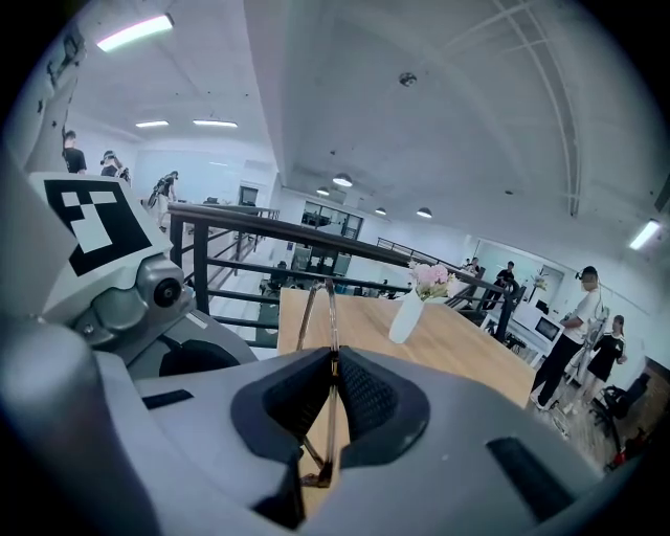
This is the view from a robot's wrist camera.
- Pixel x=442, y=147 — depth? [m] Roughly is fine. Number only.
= 2.4
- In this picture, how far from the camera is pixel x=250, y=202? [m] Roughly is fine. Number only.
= 4.3
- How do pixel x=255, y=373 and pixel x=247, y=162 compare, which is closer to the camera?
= pixel x=255, y=373
